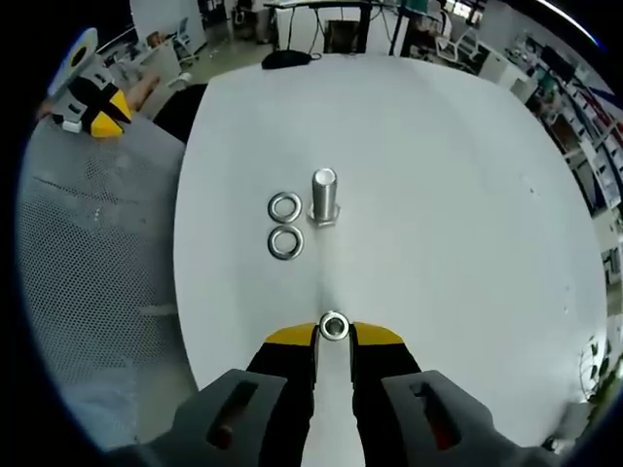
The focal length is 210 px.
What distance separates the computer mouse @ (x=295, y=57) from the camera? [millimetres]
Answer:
328
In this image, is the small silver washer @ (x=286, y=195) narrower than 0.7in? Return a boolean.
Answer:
false
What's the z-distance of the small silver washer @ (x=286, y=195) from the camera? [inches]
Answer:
8.5
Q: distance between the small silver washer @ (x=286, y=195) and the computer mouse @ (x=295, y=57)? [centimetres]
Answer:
36.7
